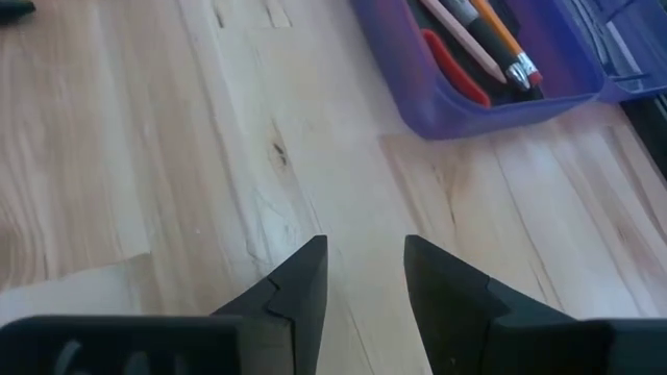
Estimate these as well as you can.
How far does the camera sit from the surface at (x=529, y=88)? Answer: 198 millimeters.
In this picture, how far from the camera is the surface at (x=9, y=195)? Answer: 111 millimeters.
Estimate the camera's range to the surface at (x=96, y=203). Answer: 119 millimeters.
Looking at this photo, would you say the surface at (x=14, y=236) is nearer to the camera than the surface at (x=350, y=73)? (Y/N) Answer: Y.
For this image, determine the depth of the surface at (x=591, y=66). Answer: 208 millimeters.
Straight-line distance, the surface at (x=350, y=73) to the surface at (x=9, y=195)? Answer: 151 millimeters.
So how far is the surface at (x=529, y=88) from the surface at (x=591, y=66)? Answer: 48 millimeters.
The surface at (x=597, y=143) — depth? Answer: 249 millimeters.
